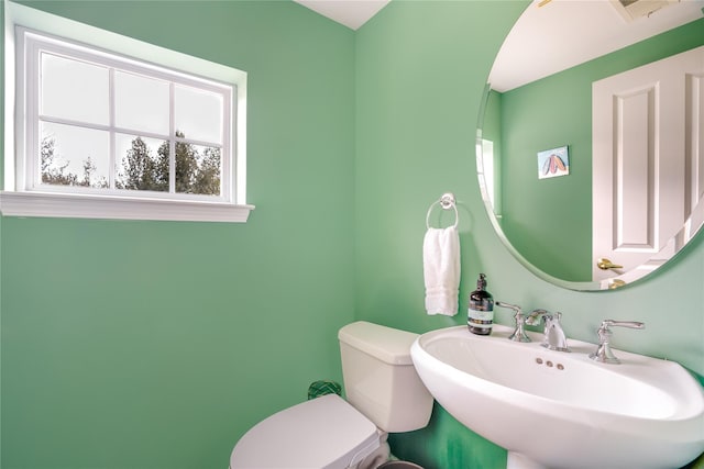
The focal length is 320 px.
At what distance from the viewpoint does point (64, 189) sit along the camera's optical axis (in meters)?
1.21

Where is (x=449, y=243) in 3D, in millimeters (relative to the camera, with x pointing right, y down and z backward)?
(366, 33, -1208)

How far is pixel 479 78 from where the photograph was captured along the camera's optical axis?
1216 mm

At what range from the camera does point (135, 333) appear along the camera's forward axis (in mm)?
1229

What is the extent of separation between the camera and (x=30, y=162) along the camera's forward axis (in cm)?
117

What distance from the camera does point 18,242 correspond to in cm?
105

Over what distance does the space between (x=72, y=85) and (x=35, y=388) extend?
1.11 metres

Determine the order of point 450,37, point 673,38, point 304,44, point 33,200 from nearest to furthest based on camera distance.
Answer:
point 673,38, point 33,200, point 450,37, point 304,44

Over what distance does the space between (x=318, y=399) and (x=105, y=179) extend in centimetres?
125

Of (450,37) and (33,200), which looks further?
(450,37)

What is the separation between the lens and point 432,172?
54.1 inches

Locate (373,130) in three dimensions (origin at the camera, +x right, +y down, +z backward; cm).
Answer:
(11, -55, -168)

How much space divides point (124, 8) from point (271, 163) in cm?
76

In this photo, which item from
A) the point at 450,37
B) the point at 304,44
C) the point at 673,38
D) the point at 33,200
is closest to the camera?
the point at 673,38

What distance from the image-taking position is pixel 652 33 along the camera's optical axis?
0.84m

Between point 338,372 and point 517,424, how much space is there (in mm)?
1221

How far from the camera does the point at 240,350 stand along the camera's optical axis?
1.45 metres

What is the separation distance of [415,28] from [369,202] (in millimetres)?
832

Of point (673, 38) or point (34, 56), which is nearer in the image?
point (673, 38)

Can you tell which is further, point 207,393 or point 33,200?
point 207,393

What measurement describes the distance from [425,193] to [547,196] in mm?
483

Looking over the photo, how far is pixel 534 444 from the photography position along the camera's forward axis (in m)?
0.64

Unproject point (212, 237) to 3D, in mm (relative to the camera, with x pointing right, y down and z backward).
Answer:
(-598, 14, -1381)
